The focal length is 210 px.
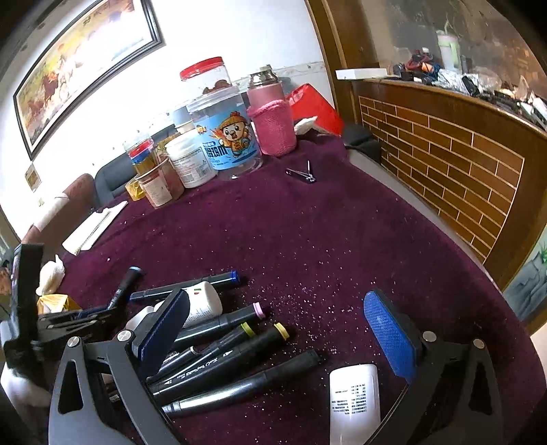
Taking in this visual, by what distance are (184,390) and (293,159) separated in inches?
13.85

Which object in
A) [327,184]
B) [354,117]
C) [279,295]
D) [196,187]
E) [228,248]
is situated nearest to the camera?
[279,295]

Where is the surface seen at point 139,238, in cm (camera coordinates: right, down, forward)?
(-24.6, 1.2, 32.6)

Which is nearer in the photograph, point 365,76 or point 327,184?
point 327,184

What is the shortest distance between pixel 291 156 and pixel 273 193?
0.112 m

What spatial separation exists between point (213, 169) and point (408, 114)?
78.6 cm

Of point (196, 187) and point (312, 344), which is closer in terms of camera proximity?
point (312, 344)

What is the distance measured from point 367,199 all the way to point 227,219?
182 mm

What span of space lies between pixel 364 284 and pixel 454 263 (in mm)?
78

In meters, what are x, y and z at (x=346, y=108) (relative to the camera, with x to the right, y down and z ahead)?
(0.492, -0.849, 1.212)

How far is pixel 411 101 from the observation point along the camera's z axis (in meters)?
0.575

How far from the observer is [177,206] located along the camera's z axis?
0.364 meters

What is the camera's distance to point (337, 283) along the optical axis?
17.1cm

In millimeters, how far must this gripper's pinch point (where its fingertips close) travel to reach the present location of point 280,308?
48

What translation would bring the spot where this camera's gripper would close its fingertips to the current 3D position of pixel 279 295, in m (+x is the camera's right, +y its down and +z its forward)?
(0.003, 0.019, 0.049)

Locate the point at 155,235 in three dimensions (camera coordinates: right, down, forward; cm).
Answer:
(-20.2, 0.6, 31.5)

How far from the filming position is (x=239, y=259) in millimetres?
223

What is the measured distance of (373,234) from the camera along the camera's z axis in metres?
0.182

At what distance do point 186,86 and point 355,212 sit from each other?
338mm

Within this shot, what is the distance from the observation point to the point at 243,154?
349 millimetres

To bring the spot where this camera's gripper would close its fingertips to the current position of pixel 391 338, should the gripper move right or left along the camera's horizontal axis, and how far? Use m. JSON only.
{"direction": "right", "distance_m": 0.050}

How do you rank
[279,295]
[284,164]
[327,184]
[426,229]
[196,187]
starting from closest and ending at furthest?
[426,229]
[279,295]
[327,184]
[284,164]
[196,187]

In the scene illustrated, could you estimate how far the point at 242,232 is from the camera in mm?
256

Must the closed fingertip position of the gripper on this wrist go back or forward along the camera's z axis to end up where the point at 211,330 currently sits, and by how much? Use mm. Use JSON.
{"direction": "forward", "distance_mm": 23}

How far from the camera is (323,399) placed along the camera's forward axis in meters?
0.104

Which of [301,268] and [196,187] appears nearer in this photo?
[301,268]

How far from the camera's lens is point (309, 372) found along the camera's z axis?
0.402 ft
